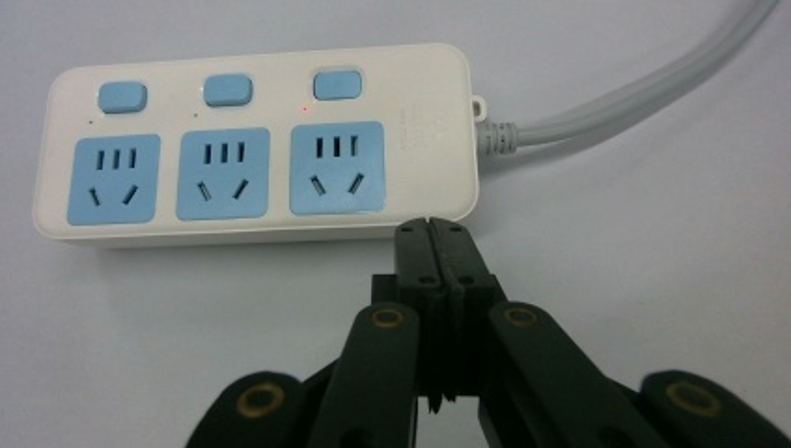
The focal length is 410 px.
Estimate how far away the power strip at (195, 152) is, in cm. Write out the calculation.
Actual span ≈ 16.5 cm
Endpoints: (40, 162), (474, 136)
Apparent span = √((474 - 40)² + (162 - 136)²) = 435 px
Depth = focal length · actual span / apparent span = 410 · 16.5 / 435 = 15.6 cm
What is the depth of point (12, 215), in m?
0.181
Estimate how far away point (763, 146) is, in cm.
17.0
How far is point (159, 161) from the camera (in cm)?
15.0
